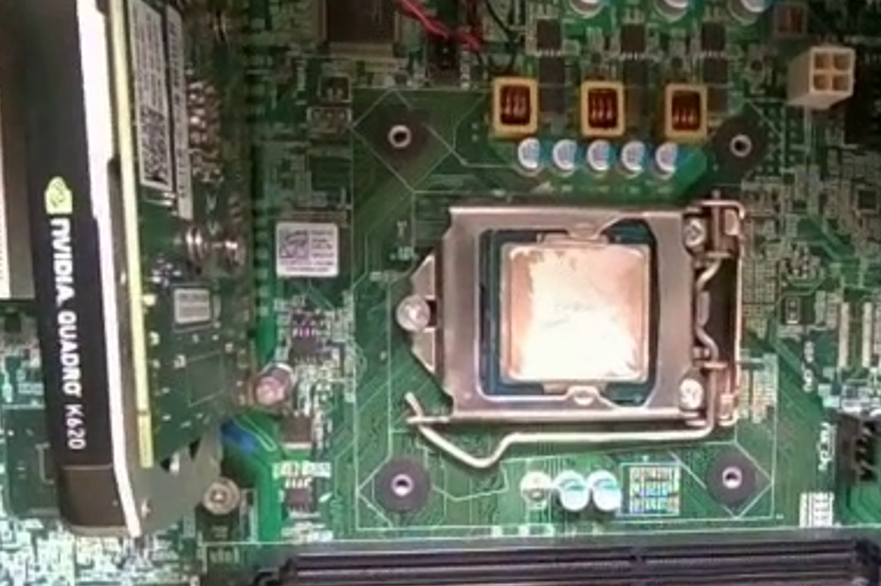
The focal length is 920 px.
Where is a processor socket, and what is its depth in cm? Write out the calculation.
Location: (549, 317)
Edges: (410, 336), (738, 333)
Size in the image = √((738 − 410)² + (336 − 333)²) = 328 px
True size ≈ 7.3 cm
Distance = focal length × true size ÷ size in the image = 920 × 7.3 ÷ 328 = 20.5 cm
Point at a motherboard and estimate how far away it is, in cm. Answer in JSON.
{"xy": [291, 184], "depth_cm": 19.4}
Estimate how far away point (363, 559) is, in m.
0.198
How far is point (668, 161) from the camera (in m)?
0.196
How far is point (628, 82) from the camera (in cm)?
19.9
